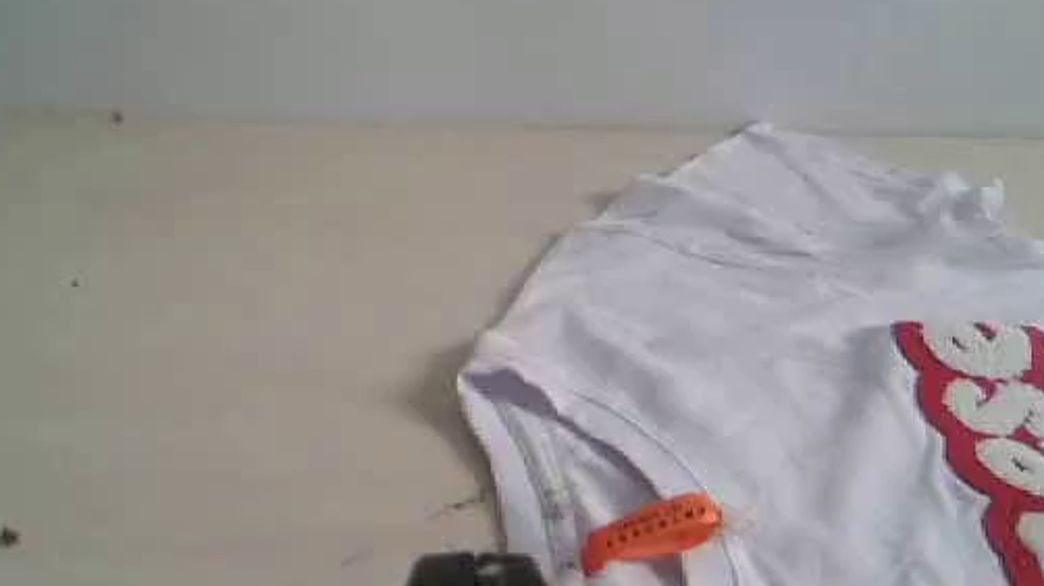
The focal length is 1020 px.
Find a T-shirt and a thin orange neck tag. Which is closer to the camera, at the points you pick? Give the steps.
T-shirt: pixel (803, 331), depth ≈ 48.3 cm
Thin orange neck tag: pixel (670, 526), depth ≈ 35.5 cm
Depths: 35.5 < 48.3
Answer: thin orange neck tag
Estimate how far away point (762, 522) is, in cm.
38.1
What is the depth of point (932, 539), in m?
0.374
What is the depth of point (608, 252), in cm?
54.6
